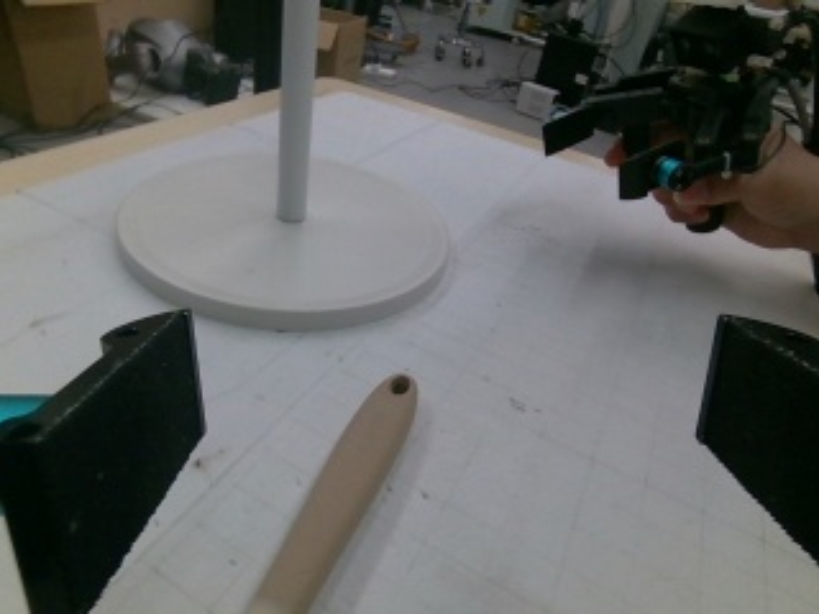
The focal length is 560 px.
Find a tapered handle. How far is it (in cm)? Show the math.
Position in the image: (351, 479)
Opposite edges: (313, 485), (364, 513)
Span in pixels = sqrt((364 - 313)^2 + (513 - 485)^2) = 58 px
Real span ≈ 2.1 cm
Distance = focal length * real span / span in pixels = 560 * 2.1 / 58 = 20.3 cm
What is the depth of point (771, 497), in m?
0.080
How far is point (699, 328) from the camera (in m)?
0.350
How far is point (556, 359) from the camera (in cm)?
30.3
